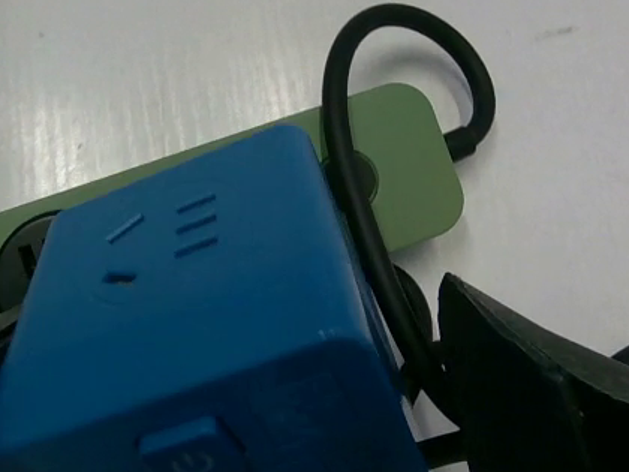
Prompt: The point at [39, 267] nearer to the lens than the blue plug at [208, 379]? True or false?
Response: false

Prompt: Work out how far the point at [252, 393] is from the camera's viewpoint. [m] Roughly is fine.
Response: 0.08 m.

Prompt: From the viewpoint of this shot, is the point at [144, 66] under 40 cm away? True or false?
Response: true

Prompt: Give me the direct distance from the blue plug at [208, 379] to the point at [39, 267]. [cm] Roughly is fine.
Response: Straight line: 5 cm.

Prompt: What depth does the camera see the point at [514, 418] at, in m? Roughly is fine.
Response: The camera is 0.10 m from the point at [514, 418].

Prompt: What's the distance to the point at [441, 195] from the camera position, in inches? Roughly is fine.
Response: The depth is 6 in.

